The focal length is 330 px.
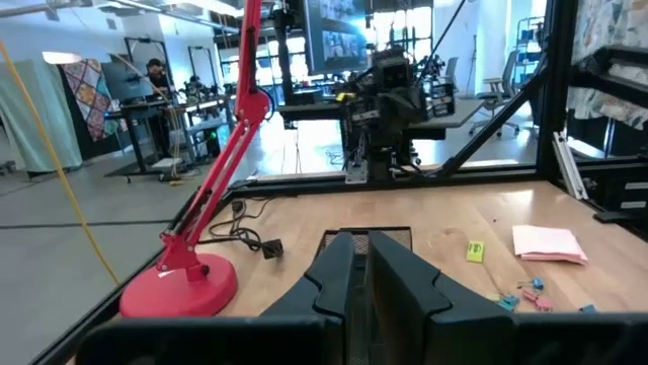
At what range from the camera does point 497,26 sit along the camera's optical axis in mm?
3887

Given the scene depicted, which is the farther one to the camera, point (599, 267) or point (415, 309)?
point (599, 267)

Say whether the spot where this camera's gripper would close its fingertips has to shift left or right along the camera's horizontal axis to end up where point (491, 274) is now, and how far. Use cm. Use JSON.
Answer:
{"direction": "right", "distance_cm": 20.7}

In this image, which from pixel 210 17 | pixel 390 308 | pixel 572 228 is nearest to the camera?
pixel 390 308

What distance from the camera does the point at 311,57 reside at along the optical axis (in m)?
1.218

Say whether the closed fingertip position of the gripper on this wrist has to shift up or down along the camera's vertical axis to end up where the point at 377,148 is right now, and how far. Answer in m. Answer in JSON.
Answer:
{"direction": "up", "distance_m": 0.104}

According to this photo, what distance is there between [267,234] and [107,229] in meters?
2.884

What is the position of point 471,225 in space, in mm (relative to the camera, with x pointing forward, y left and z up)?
(557, -247, -67)

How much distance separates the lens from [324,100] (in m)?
1.330

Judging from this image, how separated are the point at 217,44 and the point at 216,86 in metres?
0.640

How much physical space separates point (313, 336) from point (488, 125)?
750 mm

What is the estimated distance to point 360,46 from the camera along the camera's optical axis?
5.171 ft

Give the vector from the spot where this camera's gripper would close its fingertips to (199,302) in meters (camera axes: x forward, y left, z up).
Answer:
(0.288, 0.164, -0.123)

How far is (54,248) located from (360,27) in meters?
2.861

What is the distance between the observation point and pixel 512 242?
0.494 m

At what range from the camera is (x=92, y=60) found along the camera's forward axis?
4.933 m

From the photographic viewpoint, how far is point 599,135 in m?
3.213

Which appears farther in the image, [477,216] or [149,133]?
[149,133]

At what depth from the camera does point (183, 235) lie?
16.26 inches

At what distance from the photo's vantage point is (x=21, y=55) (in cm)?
440.8

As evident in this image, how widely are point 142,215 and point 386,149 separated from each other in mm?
3010

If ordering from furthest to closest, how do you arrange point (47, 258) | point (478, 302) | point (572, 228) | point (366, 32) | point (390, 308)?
1. point (47, 258)
2. point (366, 32)
3. point (572, 228)
4. point (390, 308)
5. point (478, 302)

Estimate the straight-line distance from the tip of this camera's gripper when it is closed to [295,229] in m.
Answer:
0.514

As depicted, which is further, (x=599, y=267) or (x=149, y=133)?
(x=149, y=133)

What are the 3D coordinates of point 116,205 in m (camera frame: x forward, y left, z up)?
(3.402, 2.191, -0.199)

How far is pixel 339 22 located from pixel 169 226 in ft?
4.173

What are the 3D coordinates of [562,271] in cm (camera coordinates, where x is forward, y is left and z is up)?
(42.0, -30.5, -11.0)
